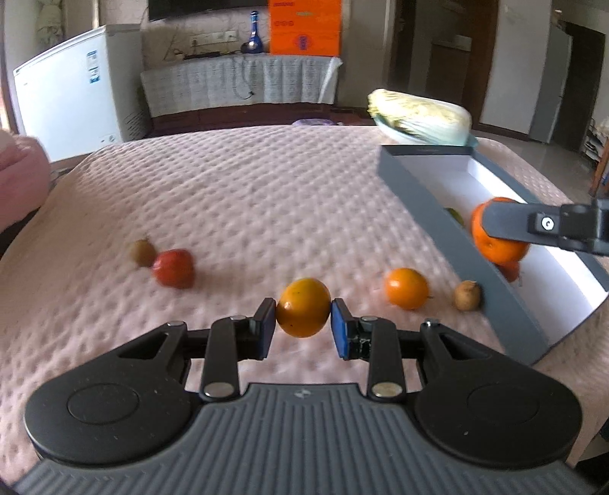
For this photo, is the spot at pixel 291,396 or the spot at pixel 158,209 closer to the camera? spot at pixel 291,396
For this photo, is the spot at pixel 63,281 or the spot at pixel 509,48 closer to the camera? spot at pixel 63,281
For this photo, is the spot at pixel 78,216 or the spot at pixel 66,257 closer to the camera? spot at pixel 66,257
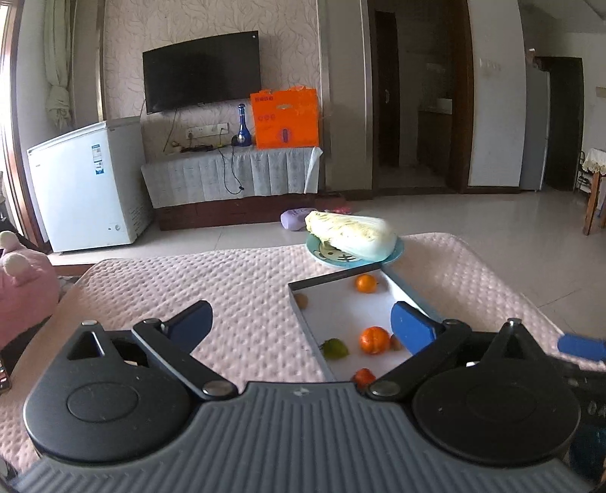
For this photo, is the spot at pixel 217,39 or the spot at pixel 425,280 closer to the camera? spot at pixel 425,280
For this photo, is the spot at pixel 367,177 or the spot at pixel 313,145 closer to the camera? spot at pixel 313,145
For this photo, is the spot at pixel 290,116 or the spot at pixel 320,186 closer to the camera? spot at pixel 290,116
